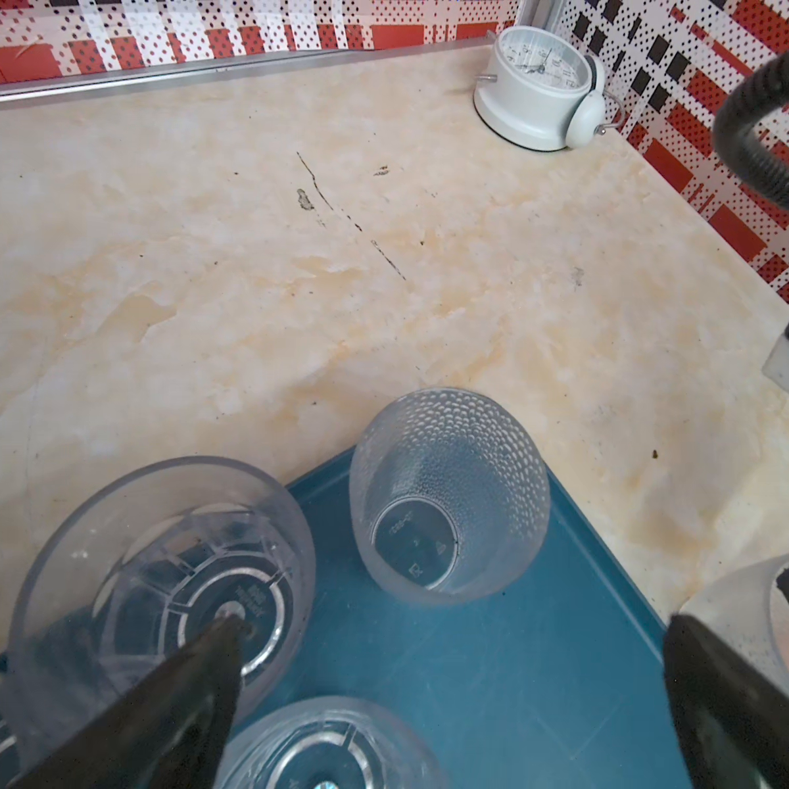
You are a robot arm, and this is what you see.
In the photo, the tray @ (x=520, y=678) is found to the right of the gripper.
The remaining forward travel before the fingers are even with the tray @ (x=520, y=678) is 84 mm.
